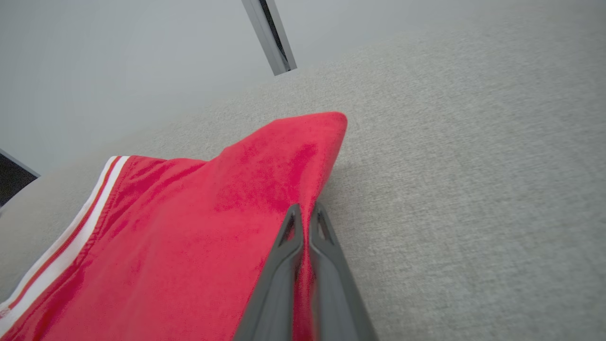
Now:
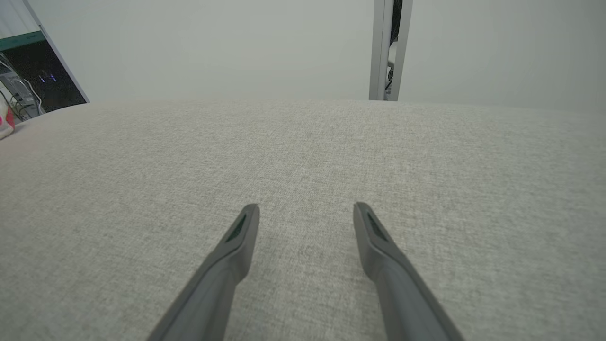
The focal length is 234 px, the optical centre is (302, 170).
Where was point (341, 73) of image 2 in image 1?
[242, 61]
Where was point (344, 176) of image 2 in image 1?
[224, 132]
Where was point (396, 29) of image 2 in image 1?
[266, 10]
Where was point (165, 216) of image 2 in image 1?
hidden
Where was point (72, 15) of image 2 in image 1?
out of view
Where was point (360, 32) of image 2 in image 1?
[240, 23]
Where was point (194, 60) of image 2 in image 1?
[116, 98]
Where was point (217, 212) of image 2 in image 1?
hidden
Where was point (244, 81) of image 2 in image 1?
[167, 99]
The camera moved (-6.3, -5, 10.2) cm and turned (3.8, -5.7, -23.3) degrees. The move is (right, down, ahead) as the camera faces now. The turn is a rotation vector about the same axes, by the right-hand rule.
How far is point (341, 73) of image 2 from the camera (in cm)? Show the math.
Match in image 1: (242, 61)
Lens distortion: small
With the camera's turn undone = (242, 61) rotated by (-3.8, 5.7, 23.3) degrees = (310, 71)
Parallax in x = 310 - 341 = -31 px
Pixels from centre = 310 - 302 = 8 px
Depth = (focal length * move right - pixels from centre * move ahead) / parallax = (234 * (-6.3) - 8 * 10.2) / (-31) = (-1474.2 - 81.6) / (-31) = -1555.8 / (-31) = 50.2 cm
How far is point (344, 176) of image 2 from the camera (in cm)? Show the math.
Match in image 1: (224, 132)
Lens distortion: small
With the camera's turn undone = (224, 132) rotated by (-3.8, 5.7, 23.3) degrees = (267, 126)
Parallax in x = 267 - 344 = -77 px
Pixels from centre = 267 - 302 = -35 px
Depth = (focal length * move right - pixels from centre * move ahead) / parallax = (234 * (-6.3) - (-35) * 10.2) / (-77) = (-1474.2 - (-357)) / (-77) = -1117.2 / (-77) = 14.5 cm
